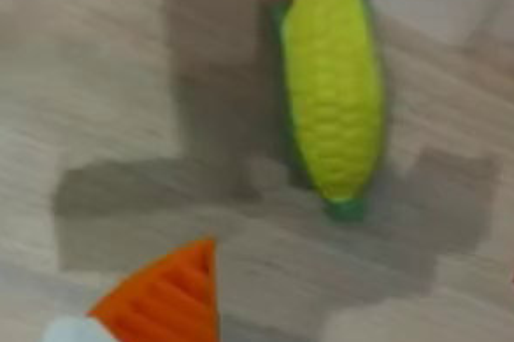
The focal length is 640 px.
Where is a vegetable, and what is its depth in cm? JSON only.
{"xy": [335, 83], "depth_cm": 22.3}
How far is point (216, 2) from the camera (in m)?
0.23
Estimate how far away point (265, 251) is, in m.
0.27
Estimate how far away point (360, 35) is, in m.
0.22
